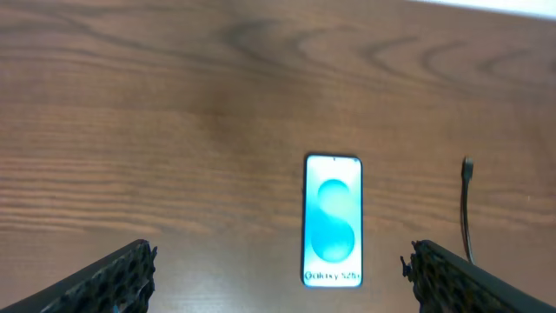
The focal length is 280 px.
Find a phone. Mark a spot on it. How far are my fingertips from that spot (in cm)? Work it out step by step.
Where the fingertips would meet: pixel (277, 257), depth ≈ 9.5 cm
Phone: pixel (333, 179), depth ≈ 35.6 cm
Ahead = object depth − fingertip depth = 35.6 − 9.5 = 26.1 cm
Right of the fingertips ≈ 6.8 cm
Down from the fingertips ≈ -0.5 cm
Distance = √(ahead² + right² + down²) = √(26.1² + 6.8² + (-0.5)²) = 27.0 cm
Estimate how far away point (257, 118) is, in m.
0.362
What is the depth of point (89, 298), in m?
0.068
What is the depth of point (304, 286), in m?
0.336
